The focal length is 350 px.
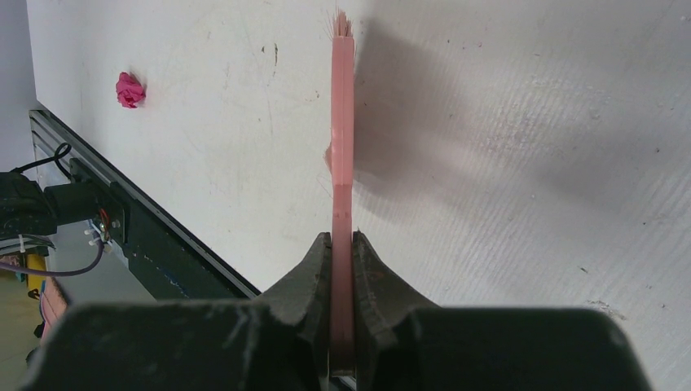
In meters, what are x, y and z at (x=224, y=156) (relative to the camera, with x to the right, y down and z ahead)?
(-0.124, -0.043, 0.360)

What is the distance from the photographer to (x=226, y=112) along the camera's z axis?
0.344 m

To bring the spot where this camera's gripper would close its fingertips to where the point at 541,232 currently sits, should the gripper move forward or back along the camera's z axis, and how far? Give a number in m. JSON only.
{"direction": "forward", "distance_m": 0.052}

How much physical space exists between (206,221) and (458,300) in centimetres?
29.2

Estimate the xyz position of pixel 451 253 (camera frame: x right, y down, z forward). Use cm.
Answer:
(7.1, 3.7, 23.6)

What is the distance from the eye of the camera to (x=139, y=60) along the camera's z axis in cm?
42.2

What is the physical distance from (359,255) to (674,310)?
0.175m

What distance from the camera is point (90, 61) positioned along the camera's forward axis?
50.0 centimetres

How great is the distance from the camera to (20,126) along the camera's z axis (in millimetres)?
708

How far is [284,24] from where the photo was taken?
0.921 ft

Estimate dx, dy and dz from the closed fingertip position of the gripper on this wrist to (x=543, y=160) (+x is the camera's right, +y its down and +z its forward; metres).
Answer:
(0.111, -0.039, 0.044)

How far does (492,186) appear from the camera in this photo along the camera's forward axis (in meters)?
0.212

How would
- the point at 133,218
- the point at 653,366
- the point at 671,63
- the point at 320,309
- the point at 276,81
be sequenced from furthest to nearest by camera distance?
the point at 133,218
the point at 276,81
the point at 653,366
the point at 671,63
the point at 320,309

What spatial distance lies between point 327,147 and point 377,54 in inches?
3.12

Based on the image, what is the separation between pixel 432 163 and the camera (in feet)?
0.761

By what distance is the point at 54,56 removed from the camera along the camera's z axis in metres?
0.573

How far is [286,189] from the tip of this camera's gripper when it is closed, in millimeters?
177

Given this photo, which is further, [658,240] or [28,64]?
[28,64]

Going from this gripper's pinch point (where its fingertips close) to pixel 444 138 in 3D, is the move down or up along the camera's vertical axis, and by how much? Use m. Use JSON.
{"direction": "up", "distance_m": 0.056}

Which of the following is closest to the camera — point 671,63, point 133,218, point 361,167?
point 671,63

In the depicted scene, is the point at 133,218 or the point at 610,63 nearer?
the point at 610,63

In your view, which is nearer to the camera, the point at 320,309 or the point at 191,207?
the point at 320,309

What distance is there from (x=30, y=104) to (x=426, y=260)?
861mm

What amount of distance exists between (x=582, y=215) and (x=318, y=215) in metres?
0.188

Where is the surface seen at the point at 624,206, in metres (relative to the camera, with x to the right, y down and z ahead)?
(0.141, 0.004, 0.177)

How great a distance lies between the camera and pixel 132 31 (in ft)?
1.371

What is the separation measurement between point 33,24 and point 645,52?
0.833 m
